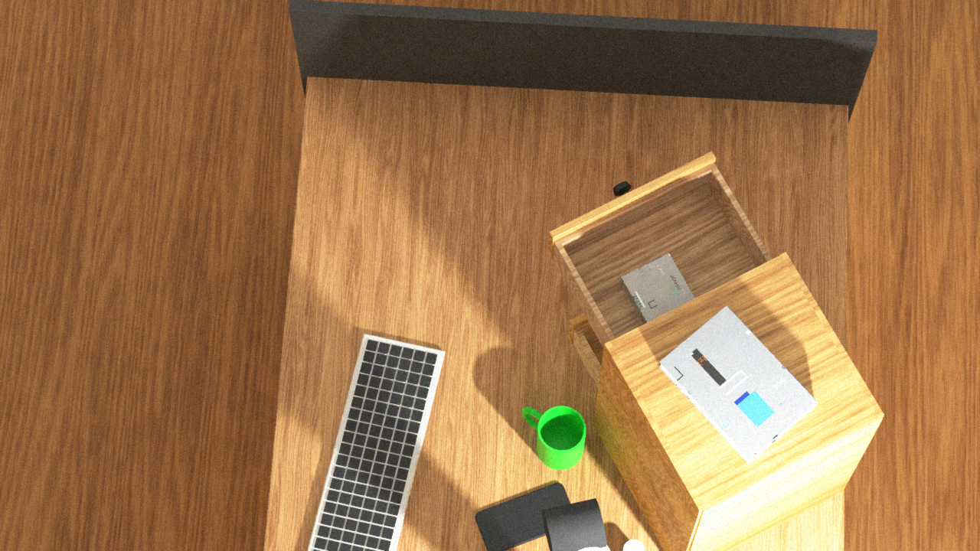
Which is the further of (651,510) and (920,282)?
(920,282)

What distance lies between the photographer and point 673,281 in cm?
344.4

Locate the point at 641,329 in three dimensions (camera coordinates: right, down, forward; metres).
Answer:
(0.210, 0.075, 3.347)

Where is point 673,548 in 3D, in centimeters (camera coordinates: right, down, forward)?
(27.2, 40.5, 357.3)

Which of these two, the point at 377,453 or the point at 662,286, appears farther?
the point at 377,453

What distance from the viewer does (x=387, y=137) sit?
3884mm

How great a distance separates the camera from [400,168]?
12.682ft

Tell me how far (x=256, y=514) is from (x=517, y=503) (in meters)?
0.808

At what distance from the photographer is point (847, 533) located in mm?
4316

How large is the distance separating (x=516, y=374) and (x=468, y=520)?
243 millimetres

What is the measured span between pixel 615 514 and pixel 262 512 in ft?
2.922

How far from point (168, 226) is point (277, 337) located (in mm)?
306

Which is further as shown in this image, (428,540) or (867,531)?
(867,531)

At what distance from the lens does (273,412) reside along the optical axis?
4.394 metres

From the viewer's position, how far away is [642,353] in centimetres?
333.5

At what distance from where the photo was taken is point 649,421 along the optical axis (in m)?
3.302

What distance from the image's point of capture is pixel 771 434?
3272mm
